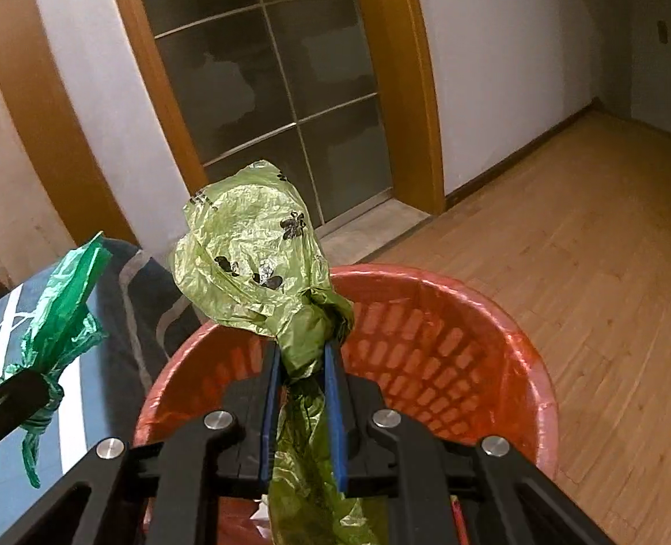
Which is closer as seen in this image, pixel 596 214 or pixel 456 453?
pixel 456 453

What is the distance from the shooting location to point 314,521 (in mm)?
88

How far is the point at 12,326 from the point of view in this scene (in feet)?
1.060

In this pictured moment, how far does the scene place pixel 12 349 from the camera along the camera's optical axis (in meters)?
0.285

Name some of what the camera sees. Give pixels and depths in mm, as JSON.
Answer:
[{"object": "light green plastic bag", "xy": [246, 257], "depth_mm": 148}, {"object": "dark green bag", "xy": [60, 303], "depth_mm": 115}, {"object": "red trash basket", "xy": [448, 343], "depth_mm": 280}]

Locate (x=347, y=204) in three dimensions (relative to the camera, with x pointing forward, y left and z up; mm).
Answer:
(1653, -59, 317)

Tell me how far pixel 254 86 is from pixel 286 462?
131.5 centimetres

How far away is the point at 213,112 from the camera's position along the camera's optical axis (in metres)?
1.113

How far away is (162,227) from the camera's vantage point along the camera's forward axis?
3.006 feet

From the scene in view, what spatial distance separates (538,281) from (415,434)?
1.353 meters

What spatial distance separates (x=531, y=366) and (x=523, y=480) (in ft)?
0.520

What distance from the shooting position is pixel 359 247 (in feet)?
5.052

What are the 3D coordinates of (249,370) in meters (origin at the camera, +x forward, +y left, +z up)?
(0.309, 0.078, -0.090)

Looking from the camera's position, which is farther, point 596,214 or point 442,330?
point 596,214

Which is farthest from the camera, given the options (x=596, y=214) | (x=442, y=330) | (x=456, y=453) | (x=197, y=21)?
(x=596, y=214)

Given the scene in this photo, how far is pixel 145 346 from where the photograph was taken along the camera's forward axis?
0.424m

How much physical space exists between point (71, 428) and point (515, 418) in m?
0.321

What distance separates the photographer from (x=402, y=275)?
10.93 inches
